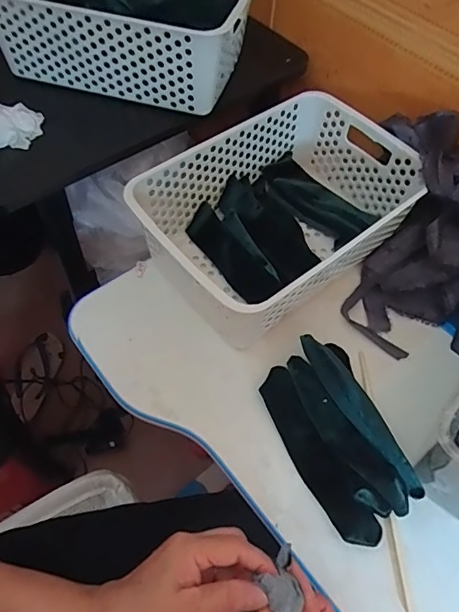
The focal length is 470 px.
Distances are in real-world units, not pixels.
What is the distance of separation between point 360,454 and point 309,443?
46 mm

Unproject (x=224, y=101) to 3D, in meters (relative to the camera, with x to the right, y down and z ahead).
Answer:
(-0.007, -0.272, 0.618)

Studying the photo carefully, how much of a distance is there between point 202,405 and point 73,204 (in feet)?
0.995

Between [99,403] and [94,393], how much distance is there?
26 millimetres

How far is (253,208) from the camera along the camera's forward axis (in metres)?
0.600

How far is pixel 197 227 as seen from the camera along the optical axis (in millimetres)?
595

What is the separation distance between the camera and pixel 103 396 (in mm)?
1111

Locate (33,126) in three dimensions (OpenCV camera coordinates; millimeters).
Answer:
(-233, -214, 552)

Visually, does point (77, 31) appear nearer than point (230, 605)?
No

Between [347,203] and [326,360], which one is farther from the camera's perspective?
[347,203]

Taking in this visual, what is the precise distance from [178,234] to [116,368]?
0.612ft

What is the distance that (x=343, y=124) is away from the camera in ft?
1.997

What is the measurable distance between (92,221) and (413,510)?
481 mm

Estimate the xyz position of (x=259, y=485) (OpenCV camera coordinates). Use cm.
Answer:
(2.9, 17.2, 46.4)

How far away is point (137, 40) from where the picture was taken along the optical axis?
52.0cm

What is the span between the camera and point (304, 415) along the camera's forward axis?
0.465 metres

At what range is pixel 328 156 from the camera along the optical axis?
0.647 meters

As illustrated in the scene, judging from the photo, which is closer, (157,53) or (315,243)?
(157,53)

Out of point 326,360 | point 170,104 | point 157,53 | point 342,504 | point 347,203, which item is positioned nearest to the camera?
point 342,504

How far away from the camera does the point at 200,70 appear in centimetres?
53.2

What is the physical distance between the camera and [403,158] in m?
0.562

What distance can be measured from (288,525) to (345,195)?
16.92 inches

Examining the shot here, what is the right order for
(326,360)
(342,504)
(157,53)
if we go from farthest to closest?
(157,53) > (326,360) > (342,504)
